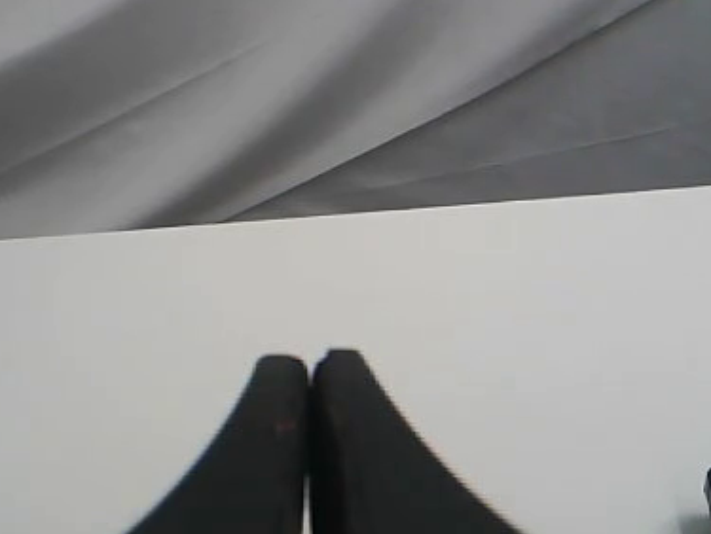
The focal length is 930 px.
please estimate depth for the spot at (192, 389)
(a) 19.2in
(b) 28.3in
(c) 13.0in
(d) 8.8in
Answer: (a) 19.2in
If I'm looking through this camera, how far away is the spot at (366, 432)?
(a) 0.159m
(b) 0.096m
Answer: (b) 0.096m
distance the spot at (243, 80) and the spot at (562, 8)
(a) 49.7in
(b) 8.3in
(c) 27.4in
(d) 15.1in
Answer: (d) 15.1in
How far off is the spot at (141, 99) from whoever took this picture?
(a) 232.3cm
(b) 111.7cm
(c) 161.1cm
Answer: (b) 111.7cm
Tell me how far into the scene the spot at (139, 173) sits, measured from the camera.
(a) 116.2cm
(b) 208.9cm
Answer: (a) 116.2cm
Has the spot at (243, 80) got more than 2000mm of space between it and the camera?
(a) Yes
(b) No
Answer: (b) No
